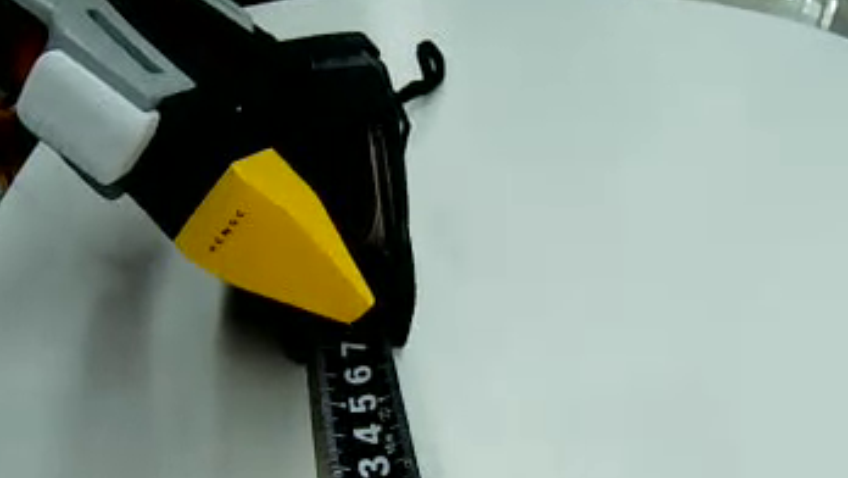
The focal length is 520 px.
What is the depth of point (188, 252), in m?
0.11
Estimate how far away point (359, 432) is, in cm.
13.1
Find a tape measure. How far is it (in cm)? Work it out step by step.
Location: (371, 474)
Opposite edges: (322, 474), (412, 453)
Size in pixels = √((412 − 322)² + (474 − 453)²) = 92 px
Real size ≈ 2.3 cm
Depth = focal length × real size / size in pixels = 520 × 2.3 / 92 = 13.0 cm
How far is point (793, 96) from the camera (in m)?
0.32
